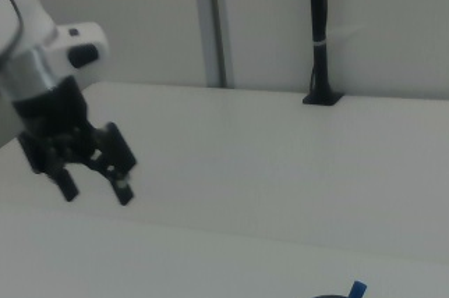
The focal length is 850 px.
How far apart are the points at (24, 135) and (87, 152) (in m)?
0.093
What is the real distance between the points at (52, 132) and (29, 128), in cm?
2.7
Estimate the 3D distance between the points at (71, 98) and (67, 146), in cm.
5.8
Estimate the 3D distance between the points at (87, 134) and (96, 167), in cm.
4.0
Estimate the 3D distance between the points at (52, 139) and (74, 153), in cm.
3.7
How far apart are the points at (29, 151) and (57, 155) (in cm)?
4.3
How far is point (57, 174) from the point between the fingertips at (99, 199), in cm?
5.9
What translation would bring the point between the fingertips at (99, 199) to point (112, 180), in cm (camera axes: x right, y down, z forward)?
2.2, -1.7, -6.1
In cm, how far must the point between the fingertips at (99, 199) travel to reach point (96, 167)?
7.5
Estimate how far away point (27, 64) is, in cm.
87.4
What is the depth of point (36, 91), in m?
0.892
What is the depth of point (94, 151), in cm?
97.2
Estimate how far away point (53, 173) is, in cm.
101.8
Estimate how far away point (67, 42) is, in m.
0.882
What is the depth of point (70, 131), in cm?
94.5
